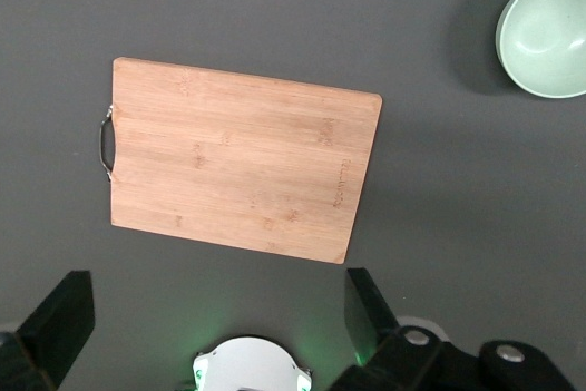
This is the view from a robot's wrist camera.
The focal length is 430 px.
the board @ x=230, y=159 distance from viewpoint: 56cm
